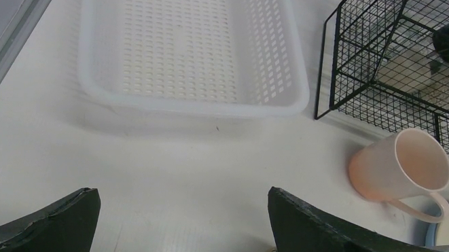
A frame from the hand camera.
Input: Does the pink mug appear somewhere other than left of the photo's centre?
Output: yes
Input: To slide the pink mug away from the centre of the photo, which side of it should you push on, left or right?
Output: left
